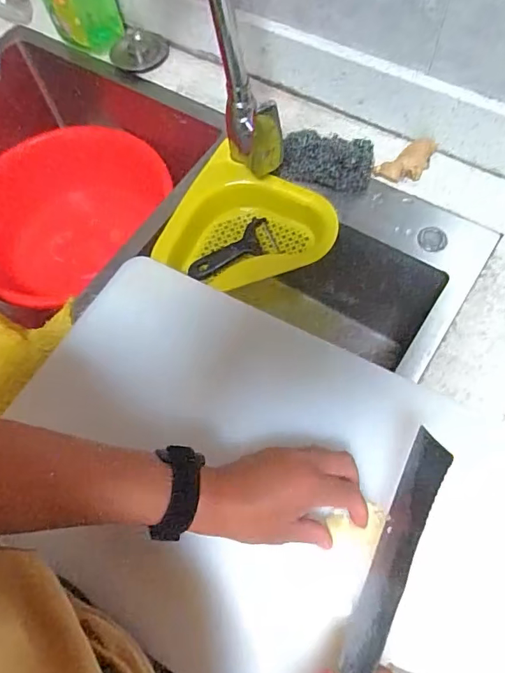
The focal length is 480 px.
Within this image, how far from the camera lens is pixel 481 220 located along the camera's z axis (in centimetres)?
57.3

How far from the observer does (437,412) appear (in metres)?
0.473

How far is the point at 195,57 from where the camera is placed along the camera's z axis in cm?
73.5

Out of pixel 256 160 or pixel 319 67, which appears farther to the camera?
pixel 319 67

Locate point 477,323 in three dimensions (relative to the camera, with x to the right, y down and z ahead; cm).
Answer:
(24.0, -1.4, 51.0)

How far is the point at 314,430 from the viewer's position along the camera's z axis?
18.47 inches

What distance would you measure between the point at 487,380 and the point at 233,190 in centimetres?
37.6

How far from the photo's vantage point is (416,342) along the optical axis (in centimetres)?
50.5

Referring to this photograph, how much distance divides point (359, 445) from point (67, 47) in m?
0.754

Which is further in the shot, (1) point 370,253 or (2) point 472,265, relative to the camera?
(1) point 370,253

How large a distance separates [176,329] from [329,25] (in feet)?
1.351

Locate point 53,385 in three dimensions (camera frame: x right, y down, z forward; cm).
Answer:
(-21.3, 5.2, 51.1)

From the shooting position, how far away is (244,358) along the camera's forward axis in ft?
1.636

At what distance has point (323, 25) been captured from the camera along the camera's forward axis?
584 mm

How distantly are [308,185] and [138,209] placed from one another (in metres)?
0.366

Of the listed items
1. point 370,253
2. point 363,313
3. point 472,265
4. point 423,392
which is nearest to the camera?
point 423,392

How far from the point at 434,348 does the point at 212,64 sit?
54.6 cm

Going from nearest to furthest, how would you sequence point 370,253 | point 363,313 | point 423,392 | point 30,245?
point 423,392
point 370,253
point 363,313
point 30,245

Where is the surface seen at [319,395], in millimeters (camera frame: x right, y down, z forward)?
(67, 59, 478)

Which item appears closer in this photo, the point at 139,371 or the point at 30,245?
the point at 139,371

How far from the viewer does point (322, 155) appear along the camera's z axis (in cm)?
57.3

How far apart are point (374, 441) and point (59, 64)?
0.774 meters

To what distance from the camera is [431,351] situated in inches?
19.61
